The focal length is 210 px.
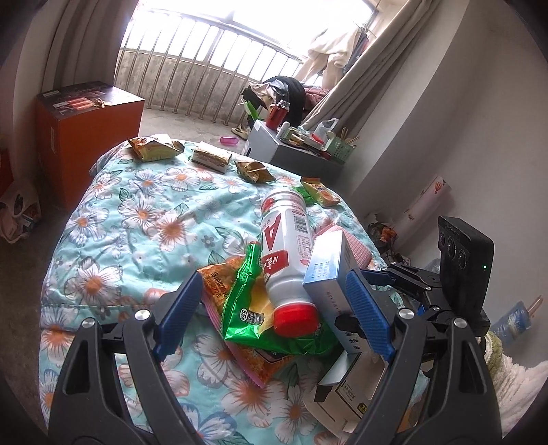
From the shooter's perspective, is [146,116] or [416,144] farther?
[146,116]

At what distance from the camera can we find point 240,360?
168 millimetres

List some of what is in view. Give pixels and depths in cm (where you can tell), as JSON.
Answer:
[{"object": "small carton", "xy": [211, 159], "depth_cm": 37.9}, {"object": "flat printed package", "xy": [346, 394]}, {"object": "cluttered grey table", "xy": [301, 151], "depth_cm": 111.7}, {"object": "orange snack bag", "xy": [219, 277], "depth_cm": 20.8}, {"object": "orange cabinet", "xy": [89, 137]}, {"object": "green snack bag", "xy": [253, 308], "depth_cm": 20.0}]

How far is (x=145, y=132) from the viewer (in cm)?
128.9

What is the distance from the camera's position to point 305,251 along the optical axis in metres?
0.210

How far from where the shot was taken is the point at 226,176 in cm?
38.2

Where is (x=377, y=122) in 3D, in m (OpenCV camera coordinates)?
(0.712, -0.671, 1.235)

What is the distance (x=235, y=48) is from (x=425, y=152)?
6.473 ft

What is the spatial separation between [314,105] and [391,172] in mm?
787

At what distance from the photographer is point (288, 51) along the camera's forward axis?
1676mm

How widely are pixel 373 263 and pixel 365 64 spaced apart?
136.0 centimetres

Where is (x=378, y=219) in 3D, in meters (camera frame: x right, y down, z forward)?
(0.900, 0.007, 1.684)

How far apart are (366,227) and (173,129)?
1.777 m

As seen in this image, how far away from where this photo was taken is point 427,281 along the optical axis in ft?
0.610

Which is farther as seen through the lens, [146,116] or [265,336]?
[146,116]

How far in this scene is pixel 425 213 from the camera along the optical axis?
4.222 feet

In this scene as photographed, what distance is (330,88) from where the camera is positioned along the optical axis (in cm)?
168.9

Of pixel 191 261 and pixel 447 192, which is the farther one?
pixel 447 192
